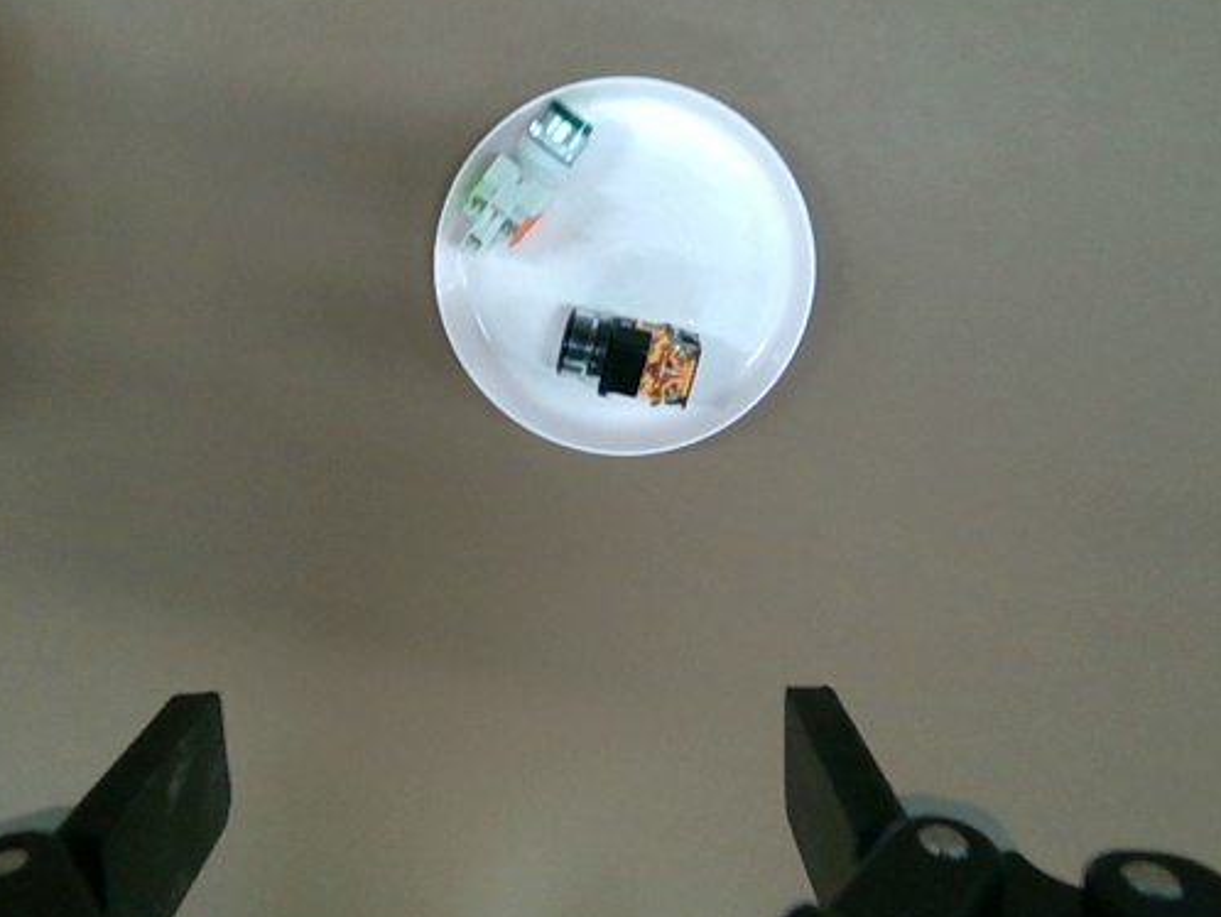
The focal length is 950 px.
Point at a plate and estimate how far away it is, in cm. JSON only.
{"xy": [677, 224], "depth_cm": 46.7}
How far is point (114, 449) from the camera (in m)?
0.54
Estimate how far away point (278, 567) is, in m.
0.54
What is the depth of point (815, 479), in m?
0.49
